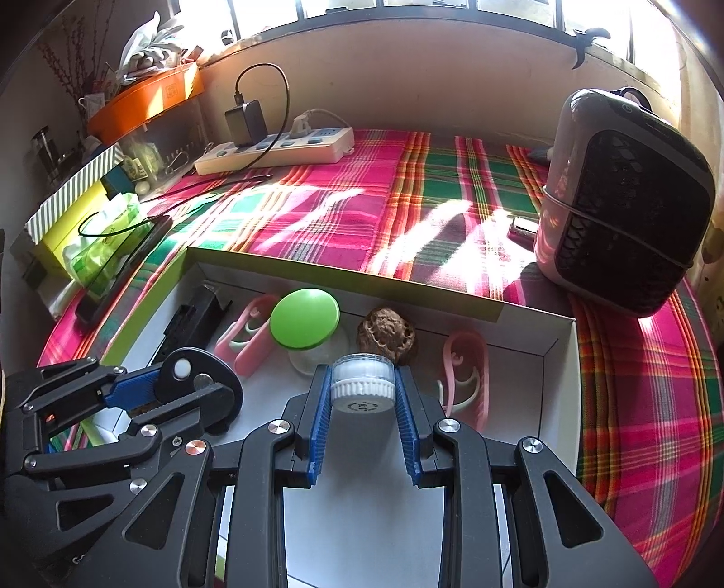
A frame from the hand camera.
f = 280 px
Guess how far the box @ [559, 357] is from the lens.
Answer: 4.2 in
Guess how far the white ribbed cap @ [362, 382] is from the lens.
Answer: 4.0 in
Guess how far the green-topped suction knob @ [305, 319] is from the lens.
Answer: 4.8 in
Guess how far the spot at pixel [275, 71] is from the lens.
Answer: 13.7 in
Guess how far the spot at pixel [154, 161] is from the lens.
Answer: 14.2 in
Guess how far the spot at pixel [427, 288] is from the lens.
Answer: 4.8 in
